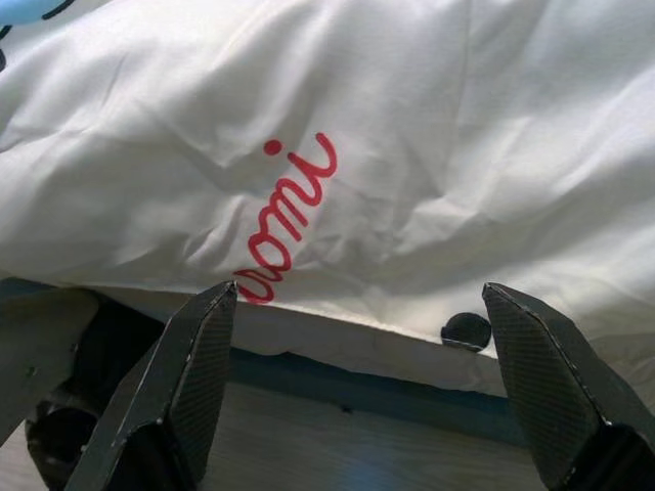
The camera sees the red letters at (x=287, y=215) at a depth of 18.4 centimeters.
The range from the camera to the point at (x=496, y=252) is 16.5 centimeters.
Along the camera's viewing axis, the point at (x=330, y=230) is 18.2 centimeters out.
The point at (x=172, y=192) has a depth from the camera of 19.1 centimeters.
The distance separating the point at (x=598, y=179) and the red letters at (x=287, y=215) is roughly 11.7 centimeters.
